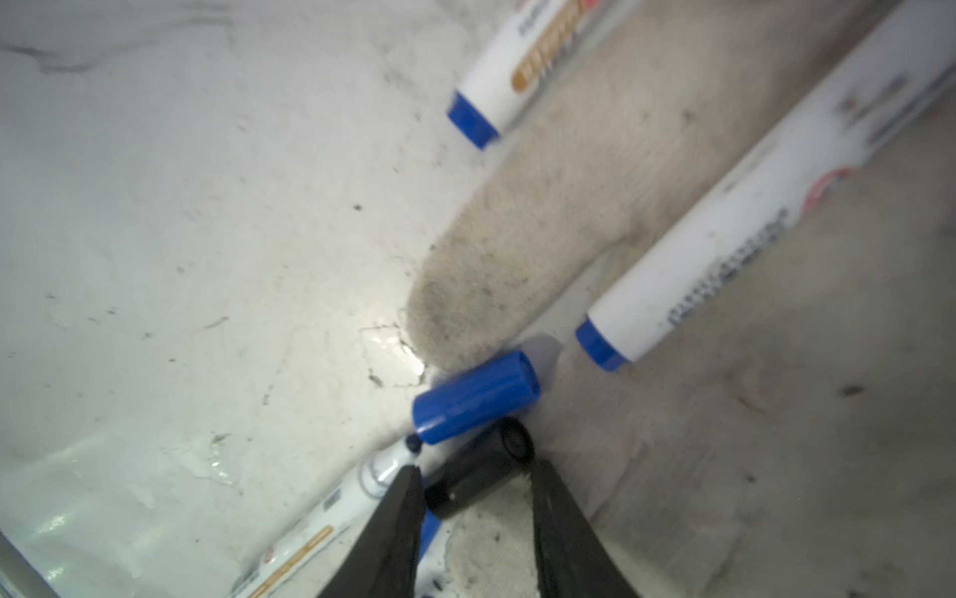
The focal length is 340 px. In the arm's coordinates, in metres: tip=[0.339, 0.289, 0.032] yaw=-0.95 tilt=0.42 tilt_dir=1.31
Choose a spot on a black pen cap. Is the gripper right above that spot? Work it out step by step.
Black pen cap: at (478, 474)
Spot straight below the gripper: (468, 481)
Offset right in the image ≈ 0.004 m
Offset up in the image ≈ 0.006 m
Image right, in the arm's axes = (cos(yaw), sin(yaw)) = (cos(-0.95), sin(-0.95)) = (0.582, -0.813)
Image up, in the arm's axes = (-sin(yaw), cos(yaw)) = (0.813, 0.582)
Move = offset right × image right + offset up × image up = 0.004 × (0.582, -0.813) + 0.006 × (0.813, 0.582) = (0.007, 0.000) m
Target = tip + move = (0.339, 0.289) + (0.007, 0.000) = (0.346, 0.289) m
Distance to move = √(0.007² + 0.000²) = 0.007 m
Lined up (within 0.02 m)? 0.007 < 0.02, so yes
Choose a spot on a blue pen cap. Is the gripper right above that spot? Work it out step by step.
Blue pen cap: at (476, 396)
Spot straight below the gripper: (468, 481)
Offset right in the image ≈ 0.002 m
Offset up in the image ≈ 0.024 m
Image right, in the arm's axes = (cos(yaw), sin(yaw)) = (cos(-0.95), sin(-0.95)) = (0.582, -0.813)
Image up, in the arm's axes = (-sin(yaw), cos(yaw)) = (0.813, 0.582)
Move = offset right × image right + offset up × image up = 0.002 × (0.582, -0.813) + 0.024 × (0.813, 0.582) = (0.021, 0.012) m
Target = tip + move = (0.339, 0.289) + (0.021, 0.012) = (0.360, 0.301) m
Distance to move = √(0.021² + 0.012²) = 0.024 m
Lined up (within 0.02 m)? 0.024 ≥ 0.02, so no
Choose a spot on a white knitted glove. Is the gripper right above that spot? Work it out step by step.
White knitted glove: at (543, 222)
Spot straight below the gripper: (468, 481)
Offset right in the image ≈ 0.019 m
Offset up in the image ≈ 0.066 m
Image right, in the arm's axes = (cos(yaw), sin(yaw)) = (cos(-0.95), sin(-0.95)) = (0.582, -0.813)
Image up, in the arm's axes = (-sin(yaw), cos(yaw)) = (0.813, 0.582)
Move = offset right × image right + offset up × image up = 0.019 × (0.582, -0.813) + 0.066 × (0.813, 0.582) = (0.065, 0.023) m
Target = tip + move = (0.339, 0.289) + (0.065, 0.023) = (0.404, 0.312) m
Distance to move = √(0.065² + 0.023²) = 0.069 m
Lined up (within 0.02 m)? 0.069 ≥ 0.02, so no
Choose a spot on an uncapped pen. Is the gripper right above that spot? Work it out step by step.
Uncapped pen: at (362, 486)
Spot straight below the gripper: (468, 481)
Offset right in the image ≈ -0.033 m
Offset up in the image ≈ -0.007 m
Image right, in the arm's axes = (cos(yaw), sin(yaw)) = (cos(-0.95), sin(-0.95)) = (0.582, -0.813)
Image up, in the arm's axes = (-sin(yaw), cos(yaw)) = (0.813, 0.582)
Move = offset right × image right + offset up × image up = -0.033 × (0.582, -0.813) + (-0.007) × (0.813, 0.582) = (-0.025, 0.023) m
Target = tip + move = (0.339, 0.289) + (-0.025, 0.023) = (0.314, 0.312) m
Distance to move = √((-0.025)² + 0.023²) = 0.034 m
Lined up (within 0.02 m)? 0.034 ≥ 0.02, so no
